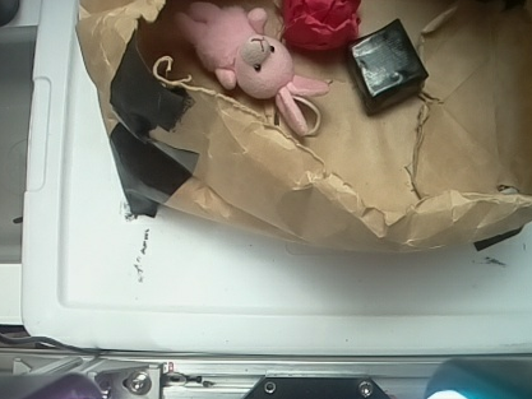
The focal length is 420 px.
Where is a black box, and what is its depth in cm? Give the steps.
Location: (388, 64)
Opposite edges: (367, 34), (400, 100)
Size in pixels = √((400 − 367)² + (100 − 34)²) = 74 px
Real size ≈ 4.9 cm
Depth = focal length × real size / size in pixels = 420 × 4.9 / 74 = 27.8 cm
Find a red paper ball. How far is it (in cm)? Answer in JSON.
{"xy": [322, 5], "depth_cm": 25.5}
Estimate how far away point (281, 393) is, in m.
0.238
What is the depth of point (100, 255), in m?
0.290
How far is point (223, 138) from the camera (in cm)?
17.1
